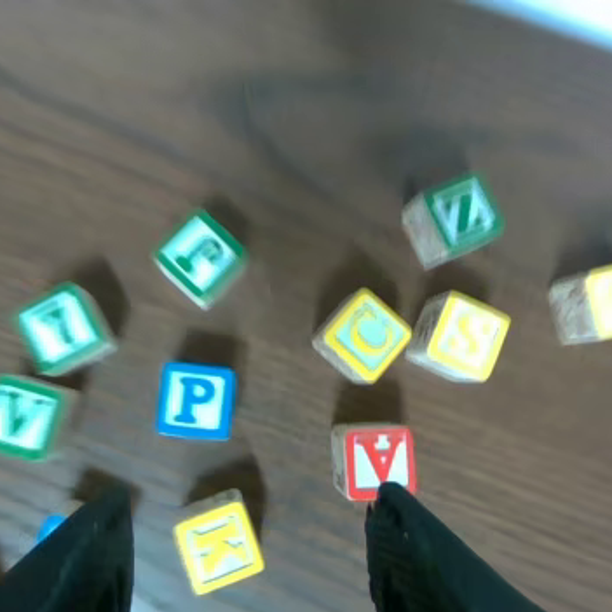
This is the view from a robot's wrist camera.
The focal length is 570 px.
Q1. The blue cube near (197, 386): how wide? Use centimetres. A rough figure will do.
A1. Maybe 3 centimetres.

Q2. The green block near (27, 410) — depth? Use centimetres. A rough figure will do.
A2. About 23 centimetres.

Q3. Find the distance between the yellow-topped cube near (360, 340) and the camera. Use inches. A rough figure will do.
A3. 10 inches or so.

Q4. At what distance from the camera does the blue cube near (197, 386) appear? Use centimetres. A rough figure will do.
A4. The blue cube near (197, 386) sits about 24 centimetres away.

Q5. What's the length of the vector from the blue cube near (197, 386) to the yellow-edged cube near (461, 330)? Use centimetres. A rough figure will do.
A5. It comes to 12 centimetres.

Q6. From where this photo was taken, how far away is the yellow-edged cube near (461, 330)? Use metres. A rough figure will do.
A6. Close to 0.25 metres.

